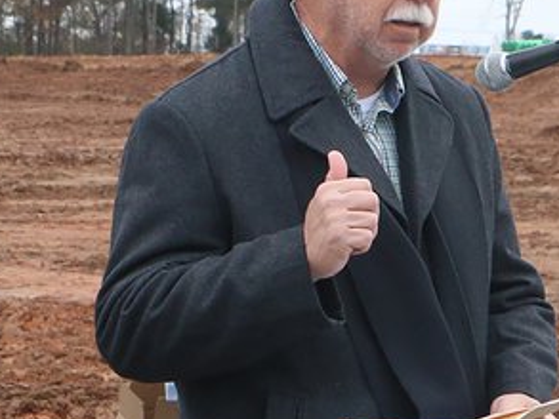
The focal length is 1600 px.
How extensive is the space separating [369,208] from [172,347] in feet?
1.33

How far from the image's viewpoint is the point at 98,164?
21801mm

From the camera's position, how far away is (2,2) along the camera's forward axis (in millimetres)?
59312

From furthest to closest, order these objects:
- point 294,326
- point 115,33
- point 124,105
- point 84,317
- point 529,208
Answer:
point 115,33
point 124,105
point 529,208
point 84,317
point 294,326

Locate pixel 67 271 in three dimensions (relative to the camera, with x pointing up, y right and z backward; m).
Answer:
(-0.53, -1.81, -13.69)

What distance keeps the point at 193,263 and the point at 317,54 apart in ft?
1.47

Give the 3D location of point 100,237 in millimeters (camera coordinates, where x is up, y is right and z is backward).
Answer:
(-274, -1777, -15861)

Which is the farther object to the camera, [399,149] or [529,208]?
[529,208]

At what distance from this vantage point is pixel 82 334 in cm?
1052

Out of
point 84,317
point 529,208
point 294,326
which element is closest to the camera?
point 294,326

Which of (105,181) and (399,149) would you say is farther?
(105,181)

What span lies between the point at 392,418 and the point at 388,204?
0.36 meters

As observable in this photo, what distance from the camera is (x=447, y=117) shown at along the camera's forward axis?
2895 millimetres

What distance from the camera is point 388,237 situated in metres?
2.66

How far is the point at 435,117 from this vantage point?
2.88m

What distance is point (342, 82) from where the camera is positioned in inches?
110

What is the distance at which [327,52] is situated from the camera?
9.19ft

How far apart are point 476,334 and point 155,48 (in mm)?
59401

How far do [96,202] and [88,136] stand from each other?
7647 mm

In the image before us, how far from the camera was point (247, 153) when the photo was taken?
106 inches

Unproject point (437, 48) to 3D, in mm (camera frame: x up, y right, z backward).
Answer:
(5386, 5292, -53342)

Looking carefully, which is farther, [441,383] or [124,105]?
[124,105]

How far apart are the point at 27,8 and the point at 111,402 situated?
2048 inches
